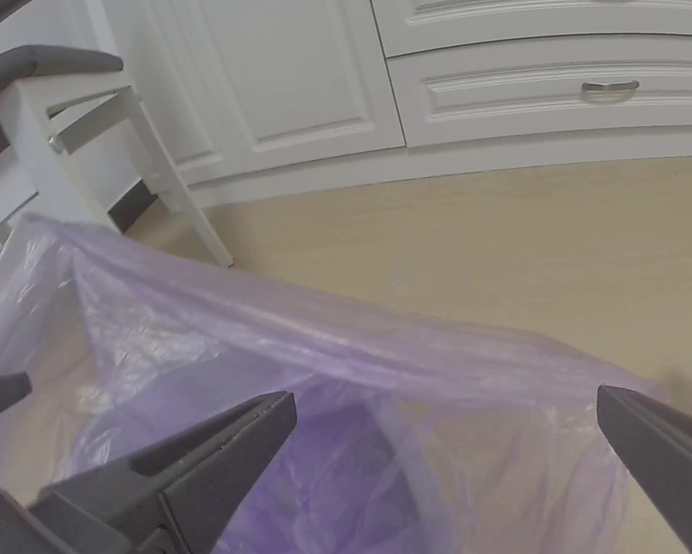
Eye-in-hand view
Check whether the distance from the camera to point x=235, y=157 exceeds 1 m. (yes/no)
No.
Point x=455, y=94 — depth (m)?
~0.500 m.
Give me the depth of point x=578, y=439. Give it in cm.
~25.5 cm.
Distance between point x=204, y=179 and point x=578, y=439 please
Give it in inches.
~36.9 in.
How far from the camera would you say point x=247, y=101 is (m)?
~0.640 m.
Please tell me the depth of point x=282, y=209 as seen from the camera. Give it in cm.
~78.0 cm.
